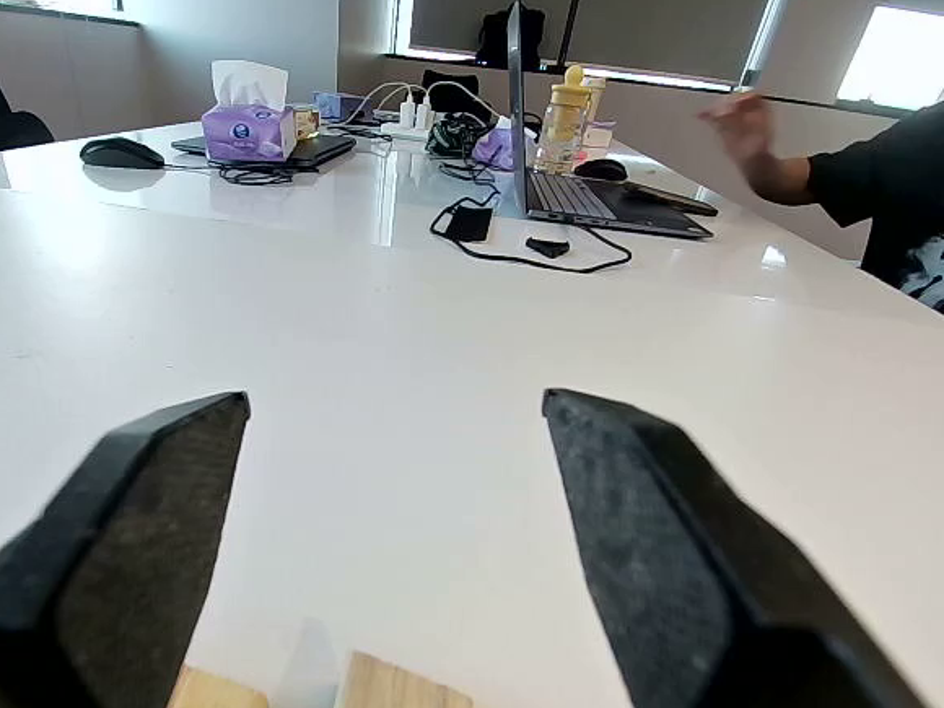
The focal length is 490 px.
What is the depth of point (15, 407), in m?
0.236
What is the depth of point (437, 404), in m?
0.274
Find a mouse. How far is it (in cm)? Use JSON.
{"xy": [106, 152], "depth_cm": 66.3}
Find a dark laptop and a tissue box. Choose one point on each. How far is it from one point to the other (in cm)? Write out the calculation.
Dark laptop: pixel (555, 199), depth ≈ 72.1 cm
Tissue box: pixel (244, 134), depth ≈ 70.8 cm
Difference in the image plane ≈ 45.7 cm
Depth difference = 72.1 − 70.8 = 1.3 cm
Distance = √(difference in the image plane² + depth difference²) = √(45.7² + 1.3²) = 45.7 cm
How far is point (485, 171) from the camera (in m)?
0.917
